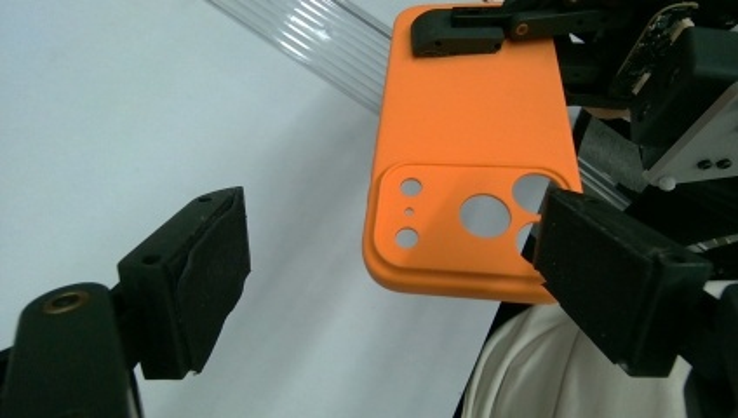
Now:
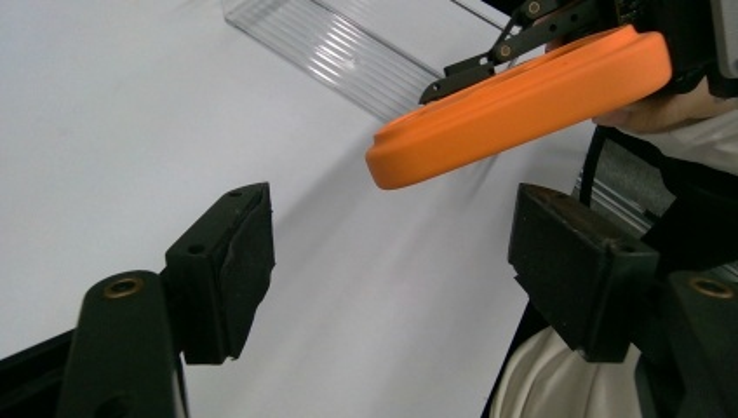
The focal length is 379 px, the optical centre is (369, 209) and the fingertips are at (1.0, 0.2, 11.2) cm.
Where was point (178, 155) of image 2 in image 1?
[127, 139]
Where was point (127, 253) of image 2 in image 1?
[80, 253]
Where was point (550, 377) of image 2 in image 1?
[525, 363]
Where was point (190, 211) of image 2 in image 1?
[145, 203]
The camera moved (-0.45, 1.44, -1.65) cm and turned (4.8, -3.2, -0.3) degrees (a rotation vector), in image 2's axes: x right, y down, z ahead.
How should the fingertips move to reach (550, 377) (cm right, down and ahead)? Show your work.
Same point in image 1: (525, 363)
Lens distortion: small
Corrected for the turn = (525, 363) rotated by (-4.8, 3.2, 0.3) degrees = (556, 407)
Parallax in y = 407 - 377 = 30 px
Pixels from centre = 407 - 209 = 198 px
Depth = (focal length * move down - pixels from centre * move ahead) / parallax = (379 * 1.44 - 198 * (-1.65)) / 30 = (545.76 - (-326.7)) / 30 = 872.46 / 30 = 29.1 cm
Right of the camera: about 14.1 cm
Down from the camera: about 13.0 cm
From the fingertips = (right, down, depth) - fingertips = (14.1, 13.0, 29.1) - (1.0, 0.2, 11.2) = (13.1, 12.8, 17.9) cm
Between the fingers? no
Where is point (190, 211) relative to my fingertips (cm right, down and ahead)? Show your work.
Same point in image 1: (145, 203)
Lens distortion: small
Corrected for the turn = (145, 203) rotated by (-4.8, 3.2, 0.3) degrees = (172, 233)
Parallax in y = 233 - 211 = 22 px
Pixels from centre = 233 - 209 = 24 px
Depth = (focal length * move down - pixels from centre * move ahead) / parallax = (379 * 1.44 - 24 * (-1.65)) / 22 = (545.76 - (-39.6)) / 22 = 585.36 / 22 = 26.6 cm
Right of the camera = (x - centre x) * depth / focal length = (190 - 369) * 26.6 / 379 = -12.6 cm
Down from the camera = (y - centre y) * depth / focal length = (211 - 209) * 26.6 / 379 = 0.1 cm
From the fingertips = (right, down, depth) - fingertips = (-12.6, 0.1, 26.6) - (1.0, 0.2, 11.2) = (-13.6, -0.1, 15.4) cm
Between the fingers? no
